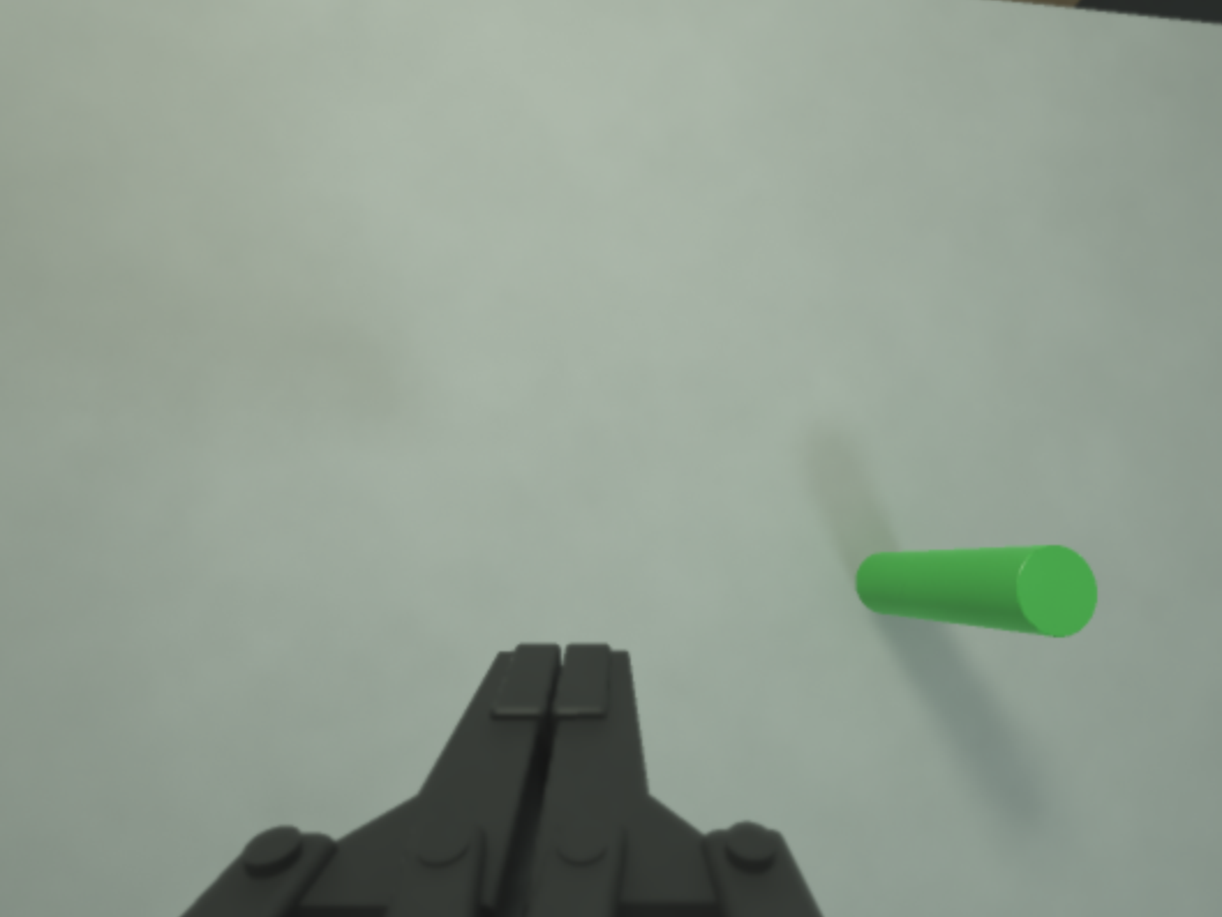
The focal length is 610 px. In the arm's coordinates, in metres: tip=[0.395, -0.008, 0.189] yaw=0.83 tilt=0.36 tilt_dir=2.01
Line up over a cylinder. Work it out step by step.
Cylinder: at (985, 587)
Spot straight below the gripper: (550, 621)
Error right in the image ≈ 0.127 m
Error up in the image ≈ 0.014 m
Image right, in the arm's axes = (cos(yaw), sin(yaw)) = (cos(0.83), sin(0.83)) = (0.675, 0.738)
Image up, in the arm's axes = (-sin(yaw), cos(yaw)) = (-0.738, 0.675)
Move = error right × image right + error up × image up = 0.127 × (0.675, 0.738) + 0.014 × (-0.738, 0.675) = (0.075, 0.103) m
New position = tip + move = (0.395, -0.008) + (0.075, 0.103) = (0.470, 0.095) m
Length of the move = √(0.075² + 0.103²) = 0.127 m
Lined up before moving (within 0.02 m)? 0.127 ≥ 0.02, so no
